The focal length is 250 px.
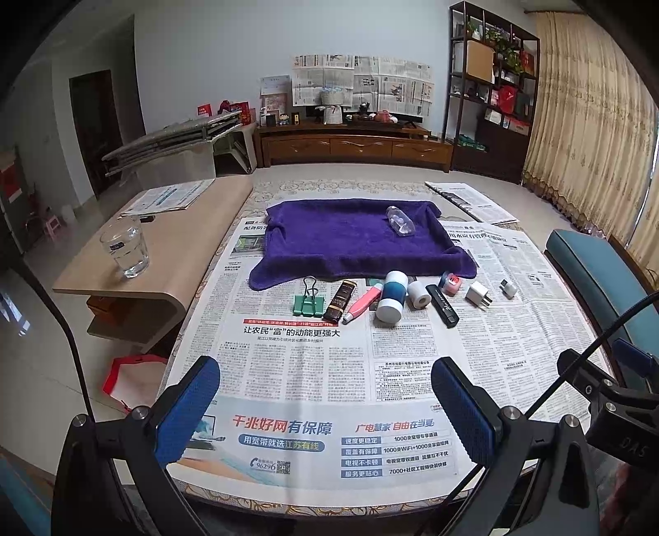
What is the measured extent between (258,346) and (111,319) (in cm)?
44.9

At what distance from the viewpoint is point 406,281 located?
0.367 meters

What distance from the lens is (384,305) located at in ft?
1.075

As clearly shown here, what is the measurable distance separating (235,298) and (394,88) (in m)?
2.362

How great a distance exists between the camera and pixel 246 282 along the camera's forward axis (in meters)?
0.410

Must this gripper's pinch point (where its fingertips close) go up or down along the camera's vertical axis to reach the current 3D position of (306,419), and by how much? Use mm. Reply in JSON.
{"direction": "down", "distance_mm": 111}

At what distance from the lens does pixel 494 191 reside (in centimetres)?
187.8

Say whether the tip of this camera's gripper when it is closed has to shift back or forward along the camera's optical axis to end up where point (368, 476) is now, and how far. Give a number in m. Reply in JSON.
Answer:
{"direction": "forward", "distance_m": 0.073}

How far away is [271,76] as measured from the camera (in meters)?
1.831

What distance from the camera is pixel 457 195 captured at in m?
0.678

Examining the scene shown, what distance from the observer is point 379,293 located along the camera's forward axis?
0.378m

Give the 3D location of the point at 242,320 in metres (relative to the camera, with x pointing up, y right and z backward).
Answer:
(-0.048, -0.121, -0.354)

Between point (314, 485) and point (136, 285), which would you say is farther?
point (136, 285)

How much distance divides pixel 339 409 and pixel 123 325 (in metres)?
0.550

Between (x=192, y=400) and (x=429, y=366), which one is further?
(x=429, y=366)

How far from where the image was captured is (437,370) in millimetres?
101

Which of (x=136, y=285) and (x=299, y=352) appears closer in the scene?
(x=299, y=352)

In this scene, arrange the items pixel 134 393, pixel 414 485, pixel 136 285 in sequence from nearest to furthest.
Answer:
pixel 414 485
pixel 136 285
pixel 134 393

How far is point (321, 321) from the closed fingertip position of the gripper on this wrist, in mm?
222

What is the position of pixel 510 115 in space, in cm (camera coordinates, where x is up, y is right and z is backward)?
(177.8, 190.8, -162.7)

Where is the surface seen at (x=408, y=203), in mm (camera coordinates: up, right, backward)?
(194, 192, -544)

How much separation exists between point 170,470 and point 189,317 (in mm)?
234

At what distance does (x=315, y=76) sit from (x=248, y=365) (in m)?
2.389

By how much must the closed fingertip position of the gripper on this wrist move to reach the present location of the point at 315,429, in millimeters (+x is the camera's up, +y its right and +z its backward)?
(-120, -11, -114)

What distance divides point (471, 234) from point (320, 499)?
0.586 meters

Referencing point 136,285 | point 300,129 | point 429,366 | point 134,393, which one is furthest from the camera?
point 300,129

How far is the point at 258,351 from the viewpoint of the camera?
1.040 ft
